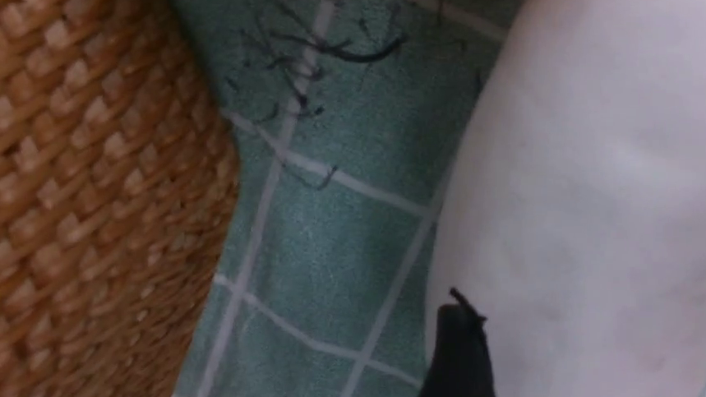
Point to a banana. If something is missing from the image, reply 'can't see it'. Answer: can't see it
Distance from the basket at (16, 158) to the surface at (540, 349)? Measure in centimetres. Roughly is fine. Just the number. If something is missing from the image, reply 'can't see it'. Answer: 10
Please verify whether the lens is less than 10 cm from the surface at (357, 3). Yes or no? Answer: no
